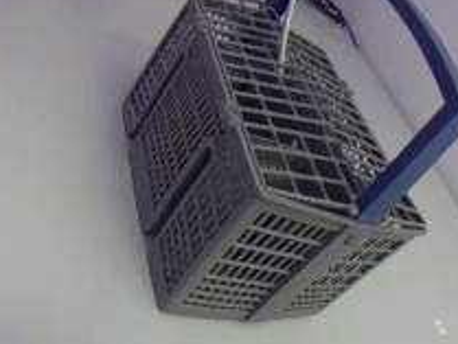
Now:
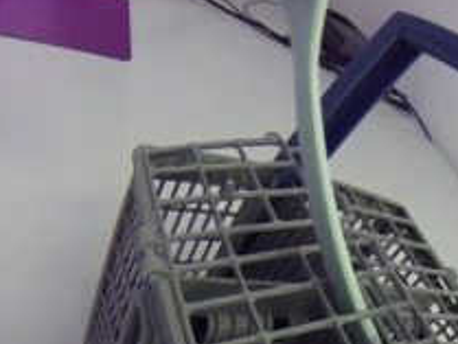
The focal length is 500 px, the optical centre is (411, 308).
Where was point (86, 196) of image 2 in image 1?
[104, 33]
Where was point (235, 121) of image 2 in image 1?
hidden
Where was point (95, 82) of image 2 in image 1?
out of view
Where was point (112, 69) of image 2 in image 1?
out of view
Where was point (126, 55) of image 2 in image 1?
out of view
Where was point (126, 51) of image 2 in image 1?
out of view
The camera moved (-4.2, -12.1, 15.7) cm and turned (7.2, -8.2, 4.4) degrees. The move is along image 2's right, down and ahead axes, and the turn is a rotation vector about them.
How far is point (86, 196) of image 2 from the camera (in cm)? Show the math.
In image 1: (104, 33)
Lens distortion: too large to triangulate
Depth by eye ≈ 27.8 cm
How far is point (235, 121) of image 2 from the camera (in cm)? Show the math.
In image 1: hidden, so can't triangulate
Depth by eye ≈ 47.3 cm
